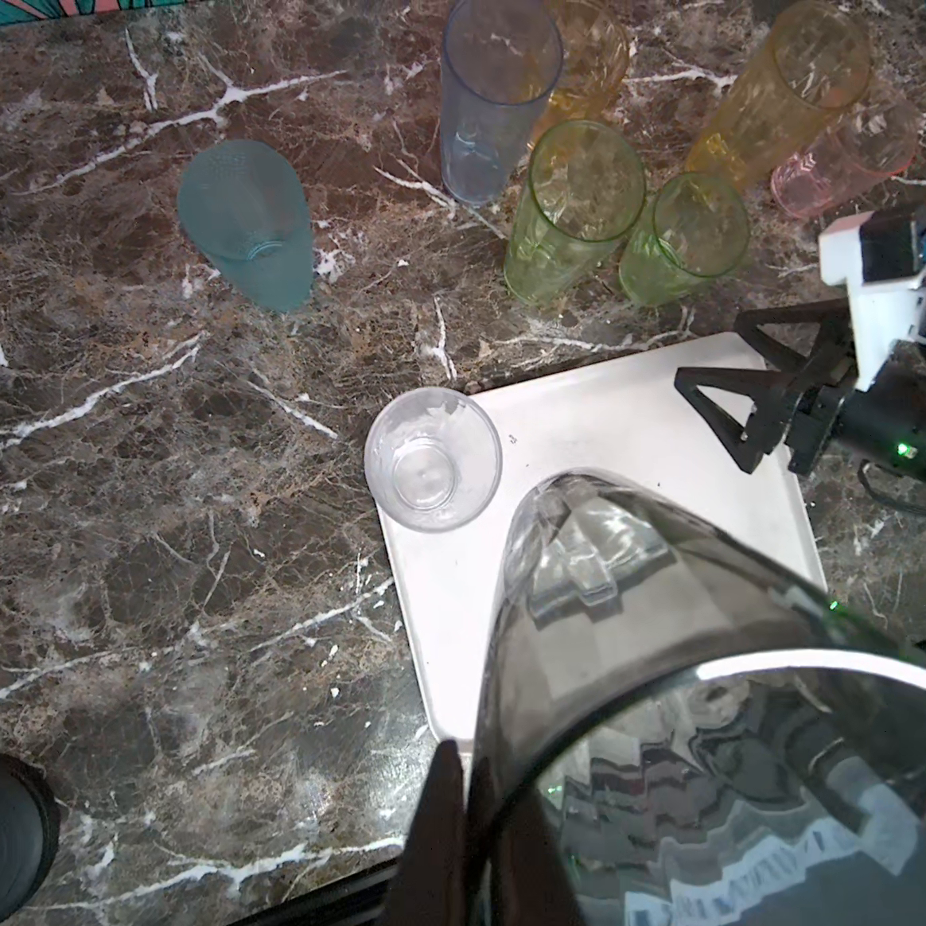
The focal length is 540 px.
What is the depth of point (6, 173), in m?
0.43
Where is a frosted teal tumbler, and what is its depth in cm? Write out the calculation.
Location: (245, 213)
Endpoints: (212, 263), (300, 185)
Size in pixels = √((300 − 212)² + (263 − 185)²) = 118 px
Real size ≈ 7.5 cm
Distance from the camera = focal length × real size ÷ size in pixels = 540 × 7.5 ÷ 118 = 34.3 cm
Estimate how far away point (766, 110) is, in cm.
41.3
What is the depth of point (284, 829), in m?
0.42
